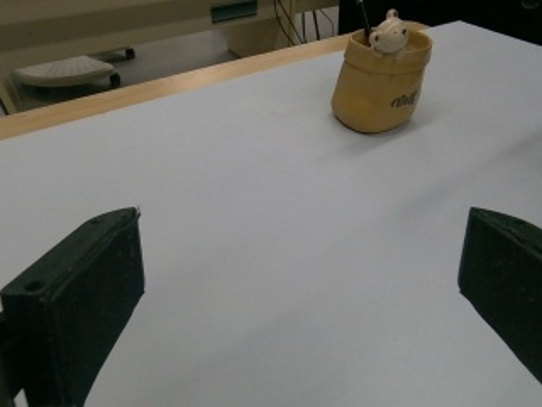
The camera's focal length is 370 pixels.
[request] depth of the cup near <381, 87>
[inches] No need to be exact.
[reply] ~13in
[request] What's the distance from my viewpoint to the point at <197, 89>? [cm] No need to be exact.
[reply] ~43cm
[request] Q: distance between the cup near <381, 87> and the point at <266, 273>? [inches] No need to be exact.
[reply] ~8in
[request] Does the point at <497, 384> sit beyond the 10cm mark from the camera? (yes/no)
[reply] yes
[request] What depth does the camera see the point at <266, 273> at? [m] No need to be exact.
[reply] ~0.23m
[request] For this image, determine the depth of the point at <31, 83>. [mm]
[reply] ~1633mm
